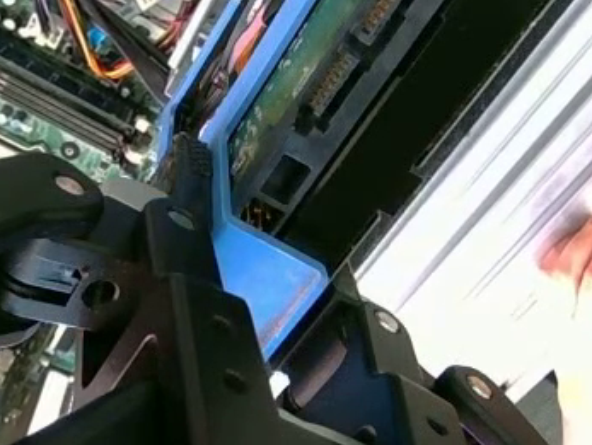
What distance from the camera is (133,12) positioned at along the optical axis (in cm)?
33.6

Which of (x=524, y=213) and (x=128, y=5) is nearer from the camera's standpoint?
(x=128, y=5)

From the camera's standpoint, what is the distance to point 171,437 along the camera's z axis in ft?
0.235

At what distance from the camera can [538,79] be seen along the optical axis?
0.436 m

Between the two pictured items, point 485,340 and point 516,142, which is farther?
point 485,340

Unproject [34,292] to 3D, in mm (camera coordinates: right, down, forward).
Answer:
(-42, 11, 105)

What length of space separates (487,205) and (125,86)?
25.0 cm

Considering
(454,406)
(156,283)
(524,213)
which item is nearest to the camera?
(156,283)

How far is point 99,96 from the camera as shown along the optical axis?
1.261ft

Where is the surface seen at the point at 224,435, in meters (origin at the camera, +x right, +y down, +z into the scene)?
(-0.008, 0.023, 0.070)

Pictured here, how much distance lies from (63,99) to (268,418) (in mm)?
352

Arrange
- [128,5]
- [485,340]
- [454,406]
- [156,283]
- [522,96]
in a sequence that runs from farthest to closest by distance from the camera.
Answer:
[485,340]
[522,96]
[128,5]
[454,406]
[156,283]

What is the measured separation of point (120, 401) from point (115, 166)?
13.93 inches

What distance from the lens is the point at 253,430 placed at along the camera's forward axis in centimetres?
7.4

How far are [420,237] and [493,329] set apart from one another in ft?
0.335

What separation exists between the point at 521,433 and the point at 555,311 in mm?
397

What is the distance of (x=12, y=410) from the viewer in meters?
0.422

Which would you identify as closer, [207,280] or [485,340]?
[207,280]

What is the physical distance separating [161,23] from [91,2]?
3.5 centimetres

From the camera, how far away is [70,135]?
0.400 m

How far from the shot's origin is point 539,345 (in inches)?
20.94

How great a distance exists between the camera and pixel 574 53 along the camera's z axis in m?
0.431

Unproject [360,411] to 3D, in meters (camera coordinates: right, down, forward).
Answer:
(0.010, 0.030, 0.107)
